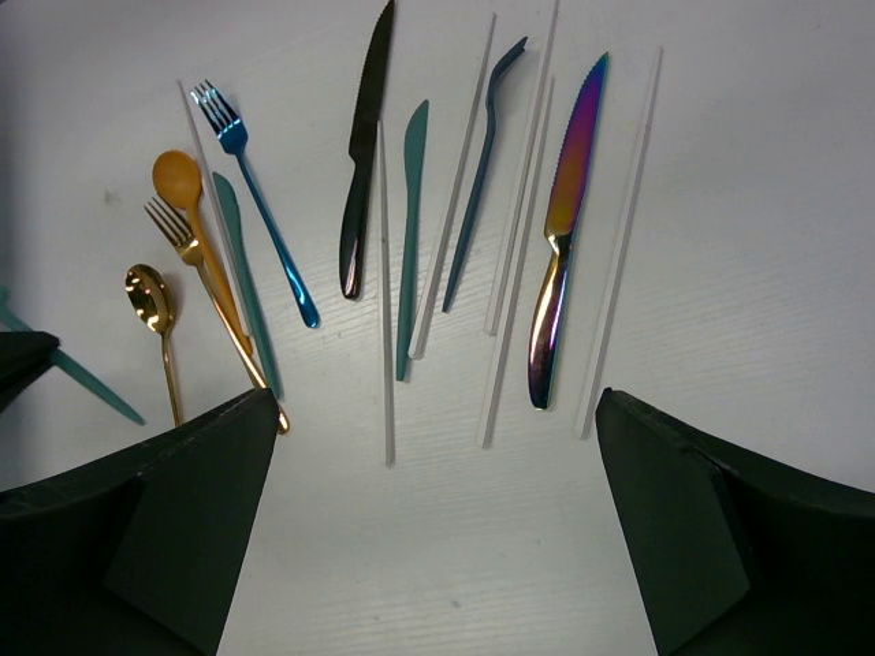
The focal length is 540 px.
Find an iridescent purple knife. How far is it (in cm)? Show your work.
Position in the image: (576, 160)
Endpoints: (531, 402), (589, 71)
Size in pixels = √((589 − 531)² + (402 − 71)²) = 336 px
Actual size ≈ 20.1 cm
Depth = focal length × actual size ÷ size in pixels = 540 × 20.1 ÷ 336 = 32.3 cm
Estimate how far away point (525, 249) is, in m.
0.325
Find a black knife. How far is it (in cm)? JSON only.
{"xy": [362, 140], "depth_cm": 36.9}
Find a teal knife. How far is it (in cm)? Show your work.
Position in the image: (414, 140)
Endpoints: (399, 380), (418, 107)
Size in pixels = √((418 − 399)² + (380 − 107)²) = 274 px
Actual size ≈ 18.3 cm
Depth = focal length × actual size ÷ size in pixels = 540 × 18.3 ÷ 274 = 36.1 cm
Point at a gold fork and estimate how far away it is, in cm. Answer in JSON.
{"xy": [168, 219], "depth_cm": 42.2}
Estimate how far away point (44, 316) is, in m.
0.465
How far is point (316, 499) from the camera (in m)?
0.354
